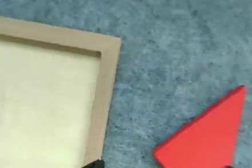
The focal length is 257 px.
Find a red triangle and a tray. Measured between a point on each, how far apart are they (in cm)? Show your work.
Red triangle: pixel (206, 148), depth ≈ 16.1 cm
Tray: pixel (106, 96), depth ≈ 15.7 cm
Offset in the image plane ≈ 7.0 cm
Depth offset = 16.1 - 15.7 = 0.4 cm
Straight-line distance = √(offset in the image plane² + depth offset²) = √(7.0² + 0.4²) = 7.0 cm
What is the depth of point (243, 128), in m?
0.165
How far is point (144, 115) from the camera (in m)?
0.167
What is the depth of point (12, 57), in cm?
16.4
